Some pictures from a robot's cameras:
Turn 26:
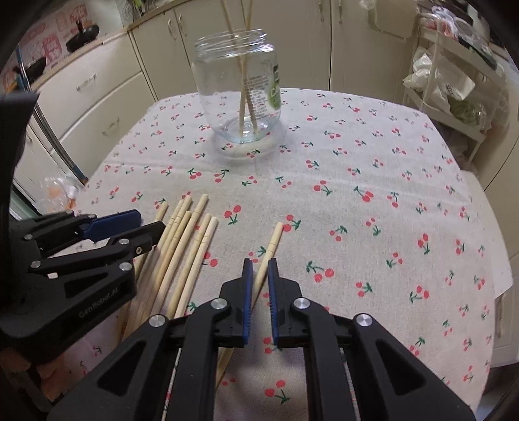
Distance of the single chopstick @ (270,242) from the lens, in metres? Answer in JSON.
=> {"result_m": 0.144}
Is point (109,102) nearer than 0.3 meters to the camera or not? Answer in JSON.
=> {"result": false}
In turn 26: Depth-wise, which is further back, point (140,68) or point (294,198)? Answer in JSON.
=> {"result": "point (140,68)"}
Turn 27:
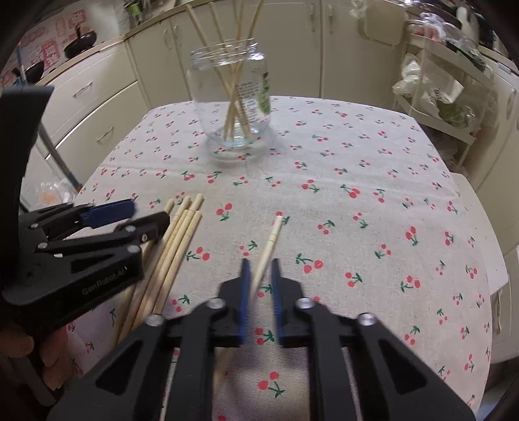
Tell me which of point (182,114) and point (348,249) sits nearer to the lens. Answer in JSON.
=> {"result": "point (348,249)"}
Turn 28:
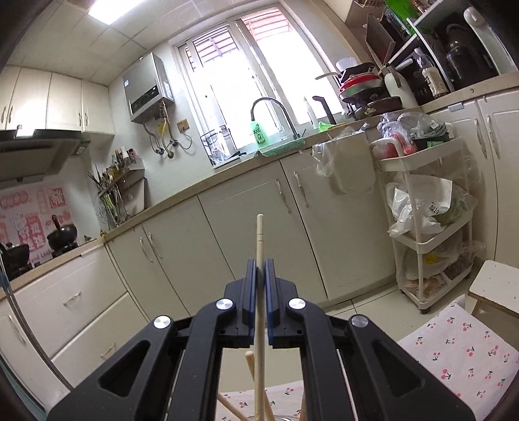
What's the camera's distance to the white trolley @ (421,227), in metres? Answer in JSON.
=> {"result_m": 0.499}
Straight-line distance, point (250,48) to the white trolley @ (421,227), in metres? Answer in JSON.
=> {"result_m": 1.767}
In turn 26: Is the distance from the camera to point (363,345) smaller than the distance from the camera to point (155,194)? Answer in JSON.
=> {"result": true}
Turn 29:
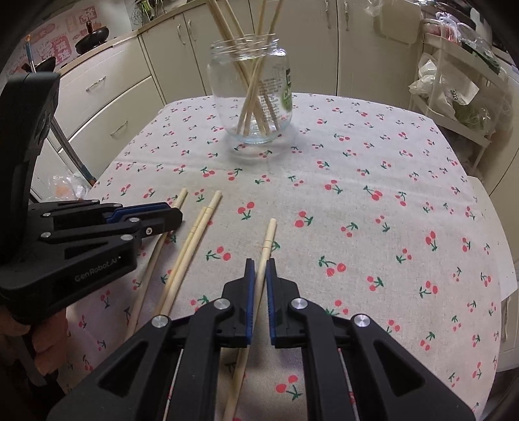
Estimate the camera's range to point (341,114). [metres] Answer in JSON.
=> {"result_m": 0.239}
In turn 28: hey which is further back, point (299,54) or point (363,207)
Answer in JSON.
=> {"result": "point (299,54)"}
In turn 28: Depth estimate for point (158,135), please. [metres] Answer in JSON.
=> {"result_m": 1.330}
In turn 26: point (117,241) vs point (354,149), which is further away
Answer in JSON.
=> {"result": "point (354,149)"}
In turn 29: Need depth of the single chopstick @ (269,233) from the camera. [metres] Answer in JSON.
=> {"result_m": 0.149}
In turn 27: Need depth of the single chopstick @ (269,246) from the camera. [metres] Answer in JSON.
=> {"result_m": 0.144}
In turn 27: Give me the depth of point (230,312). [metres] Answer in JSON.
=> {"result_m": 0.076}
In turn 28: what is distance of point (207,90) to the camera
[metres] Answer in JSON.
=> {"result_m": 1.368}
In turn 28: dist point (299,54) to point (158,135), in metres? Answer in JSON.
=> {"result_m": 1.327}
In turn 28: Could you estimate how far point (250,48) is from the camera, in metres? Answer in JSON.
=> {"result_m": 1.252}
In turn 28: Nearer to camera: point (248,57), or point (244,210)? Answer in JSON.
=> {"result": "point (244,210)"}
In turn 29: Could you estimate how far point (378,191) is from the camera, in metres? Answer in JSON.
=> {"result_m": 0.158}
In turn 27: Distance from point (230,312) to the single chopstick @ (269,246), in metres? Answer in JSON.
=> {"result_m": 0.073}
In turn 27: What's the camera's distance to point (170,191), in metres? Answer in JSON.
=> {"result_m": 0.188}
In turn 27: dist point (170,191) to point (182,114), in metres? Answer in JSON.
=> {"result_m": 0.189}
